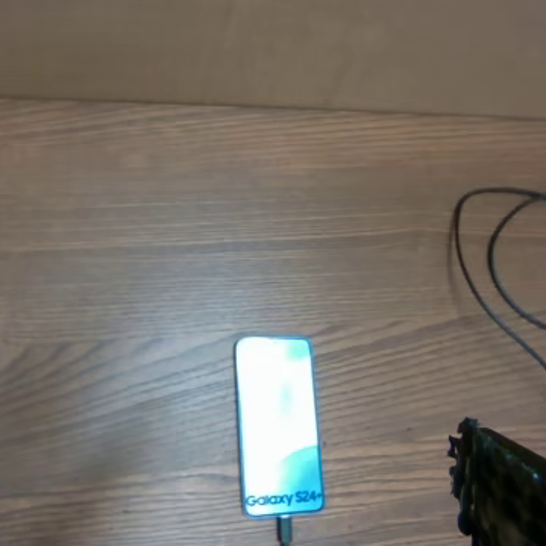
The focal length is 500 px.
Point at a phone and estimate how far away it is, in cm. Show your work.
Pixel: (279, 449)
Edge pixels: (273, 337), (284, 514)
Apparent size = sqrt((284 - 273)^2 + (514 - 337)^2) = 177 px
Physical size ≈ 15.8 cm
Depth = focal length * physical size / apparent size = 500 * 15.8 / 177 = 44.6 cm
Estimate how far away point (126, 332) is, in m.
0.459
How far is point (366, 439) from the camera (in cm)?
47.8
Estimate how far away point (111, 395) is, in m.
0.440
